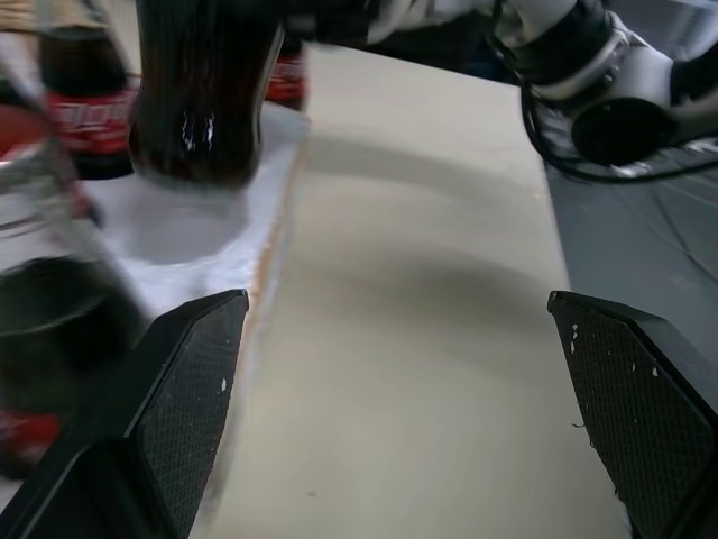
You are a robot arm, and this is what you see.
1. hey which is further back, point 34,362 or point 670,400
point 34,362
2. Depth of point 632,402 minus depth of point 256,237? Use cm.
-13.5 cm
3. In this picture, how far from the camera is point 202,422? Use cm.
7.5 cm
